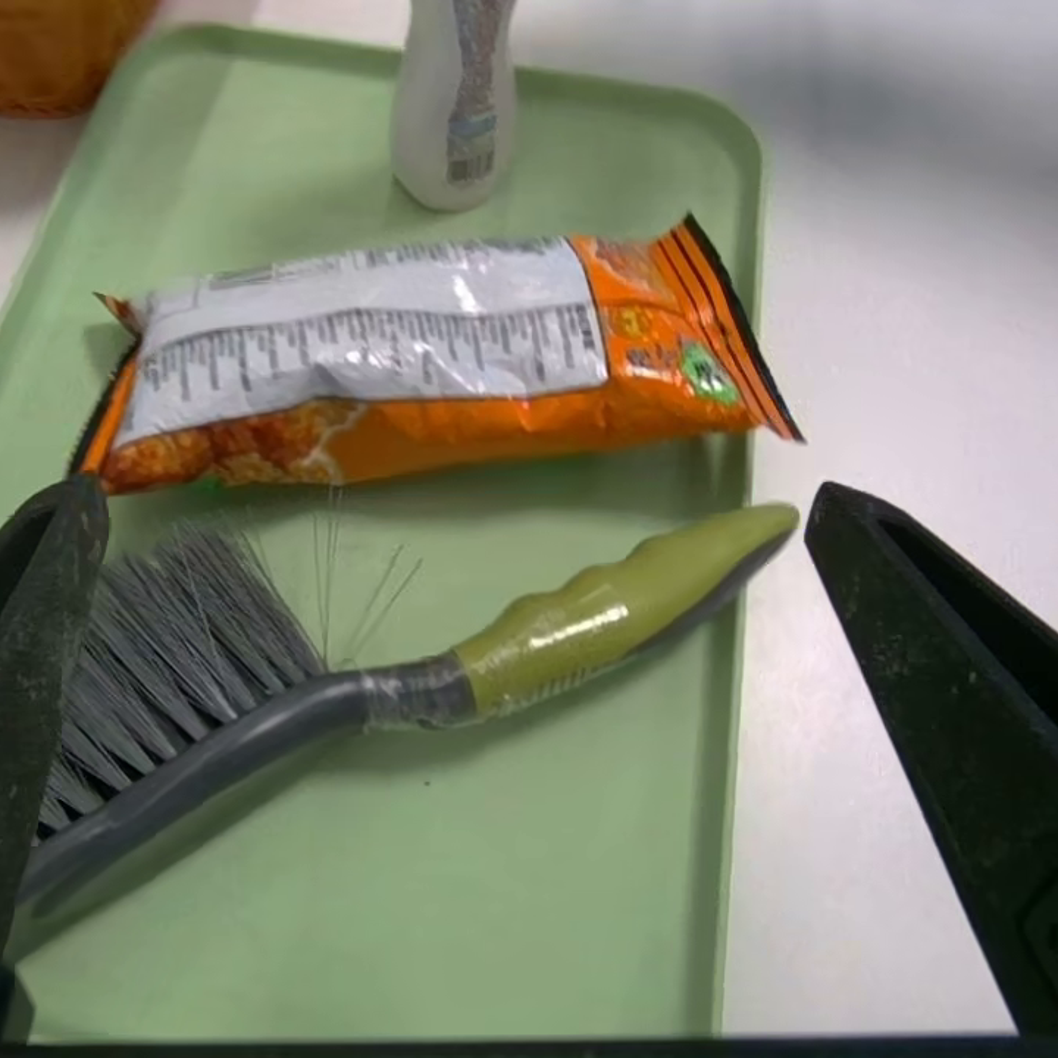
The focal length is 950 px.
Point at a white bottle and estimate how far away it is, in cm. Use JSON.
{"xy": [453, 108], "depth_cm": 32.6}
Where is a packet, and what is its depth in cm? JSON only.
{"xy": [362, 365], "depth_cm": 27.6}
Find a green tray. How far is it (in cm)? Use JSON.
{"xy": [466, 891], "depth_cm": 26.8}
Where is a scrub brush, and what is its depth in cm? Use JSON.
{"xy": [204, 692], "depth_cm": 24.9}
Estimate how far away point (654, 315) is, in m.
0.291
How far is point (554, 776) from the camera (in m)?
0.281
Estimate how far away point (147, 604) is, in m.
0.259
